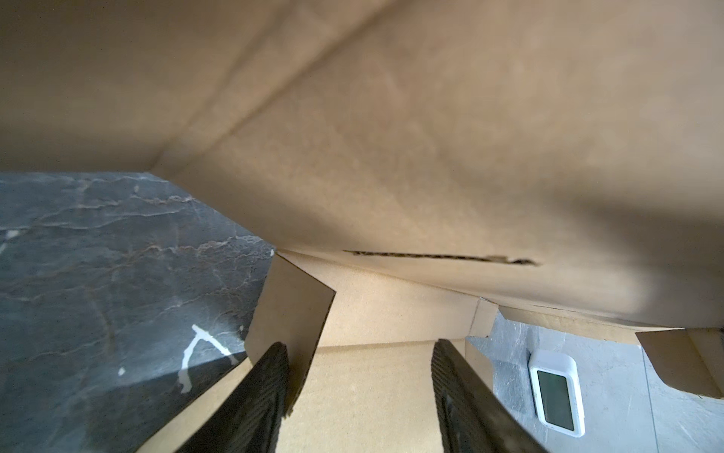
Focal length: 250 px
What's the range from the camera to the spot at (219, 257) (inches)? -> Somewhere near 4.8 inches.
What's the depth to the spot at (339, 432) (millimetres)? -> 161 millimetres from the camera.
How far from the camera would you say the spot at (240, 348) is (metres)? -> About 0.125 metres from the camera.
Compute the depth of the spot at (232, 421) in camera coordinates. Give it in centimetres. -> 6.5 centimetres.
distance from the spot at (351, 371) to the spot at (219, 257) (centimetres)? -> Close to 11.4 centimetres.
